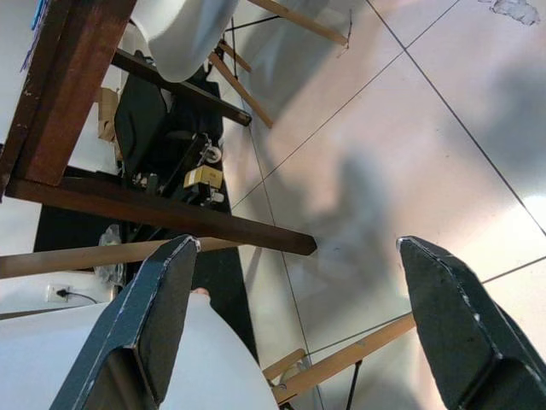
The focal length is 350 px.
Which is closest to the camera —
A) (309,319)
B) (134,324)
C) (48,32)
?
(134,324)

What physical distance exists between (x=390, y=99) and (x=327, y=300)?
529mm

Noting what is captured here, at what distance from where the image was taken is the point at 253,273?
1.136 meters

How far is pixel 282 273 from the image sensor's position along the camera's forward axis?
1030mm

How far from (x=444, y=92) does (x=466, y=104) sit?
62mm

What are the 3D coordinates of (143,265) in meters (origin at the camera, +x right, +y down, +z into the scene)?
(-0.032, 0.016, 0.087)

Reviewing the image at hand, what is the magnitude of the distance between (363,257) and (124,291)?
0.801 metres

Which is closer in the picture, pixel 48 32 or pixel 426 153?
pixel 48 32

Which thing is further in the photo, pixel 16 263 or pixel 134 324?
pixel 16 263

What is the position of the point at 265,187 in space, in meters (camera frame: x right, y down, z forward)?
(-0.031, -0.042, 1.201)

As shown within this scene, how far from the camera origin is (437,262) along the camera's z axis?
90 millimetres

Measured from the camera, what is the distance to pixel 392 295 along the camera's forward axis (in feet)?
2.482

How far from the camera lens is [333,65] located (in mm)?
1080

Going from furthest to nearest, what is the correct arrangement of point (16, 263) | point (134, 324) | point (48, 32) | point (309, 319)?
point (309, 319) → point (16, 263) → point (48, 32) → point (134, 324)

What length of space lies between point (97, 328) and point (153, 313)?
0.036 feet

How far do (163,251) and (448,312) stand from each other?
7.3 cm

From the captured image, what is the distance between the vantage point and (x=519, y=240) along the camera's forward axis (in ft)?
2.009

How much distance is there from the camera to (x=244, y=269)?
118.3 cm

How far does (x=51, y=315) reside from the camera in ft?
0.910

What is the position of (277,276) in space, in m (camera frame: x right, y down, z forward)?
(0.009, 0.229, 1.048)

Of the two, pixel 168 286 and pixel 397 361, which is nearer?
pixel 168 286

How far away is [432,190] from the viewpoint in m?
0.748

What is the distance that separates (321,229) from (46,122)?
684 millimetres
